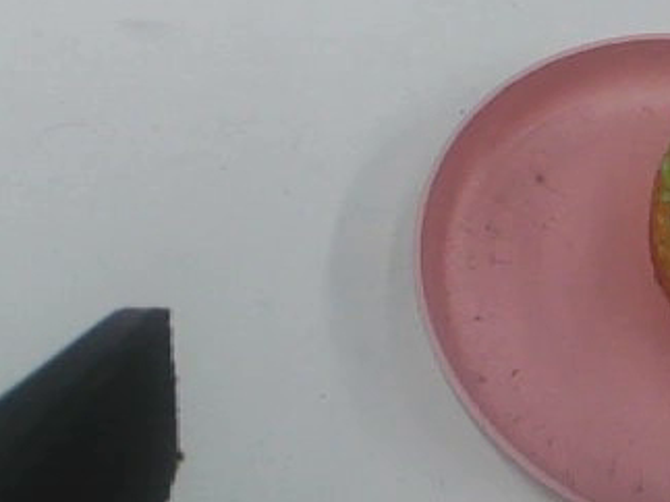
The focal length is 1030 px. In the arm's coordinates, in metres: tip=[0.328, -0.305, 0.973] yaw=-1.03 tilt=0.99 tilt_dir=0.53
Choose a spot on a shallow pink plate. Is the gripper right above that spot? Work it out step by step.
Shallow pink plate: pixel (548, 279)
Going straight down, the gripper lands: below the image
Error right in the image ≈ 0.042 m
Error up in the image ≈ 0.131 m
Image right, in the arm's axes = (cos(yaw), sin(yaw)) = (cos(-1.03), sin(-1.03)) = (0.515, -0.857)
Image up, in the arm's axes = (-sin(yaw), cos(yaw)) = (0.857, 0.515)
Move = error right × image right + error up × image up = 0.042 × (0.515, -0.857) + 0.131 × (0.857, 0.515) = (0.134, 0.031) m
New position = tip + move = (0.328, -0.305) + (0.134, 0.031) = (0.462, -0.274) m
Distance to move = √(0.134² + 0.031²) = 0.138 m
Lined up (within 0.02 m)? 0.138 ≥ 0.02, so no
